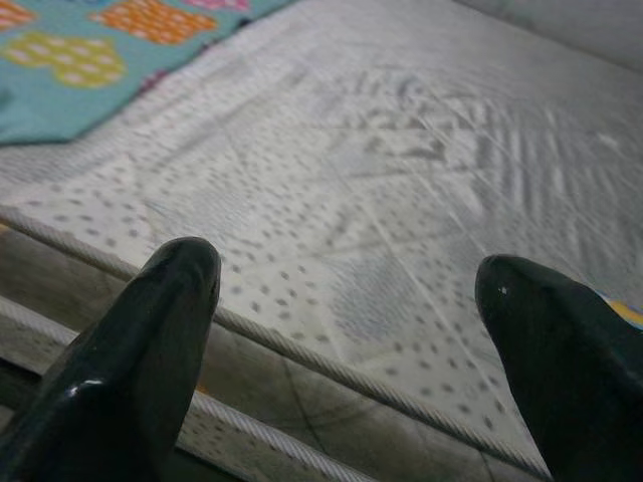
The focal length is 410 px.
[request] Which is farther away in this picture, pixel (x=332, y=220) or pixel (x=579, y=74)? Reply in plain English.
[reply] Pixel (x=579, y=74) is more distant.
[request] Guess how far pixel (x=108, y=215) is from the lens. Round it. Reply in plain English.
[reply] 13 inches or so.
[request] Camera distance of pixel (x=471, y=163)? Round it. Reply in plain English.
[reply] That's 21 inches.
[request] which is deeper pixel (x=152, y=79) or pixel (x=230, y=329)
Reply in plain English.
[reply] Pixel (x=152, y=79) is the more distant one.
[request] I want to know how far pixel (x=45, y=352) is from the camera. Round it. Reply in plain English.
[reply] Estimated at 13 inches.
